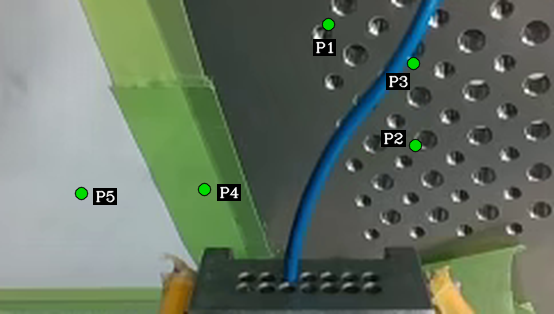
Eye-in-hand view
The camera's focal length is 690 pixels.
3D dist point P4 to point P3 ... 11.4 cm
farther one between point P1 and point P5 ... point P5
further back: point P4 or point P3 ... point P4
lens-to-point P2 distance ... 27.1 cm
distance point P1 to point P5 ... 15.9 cm
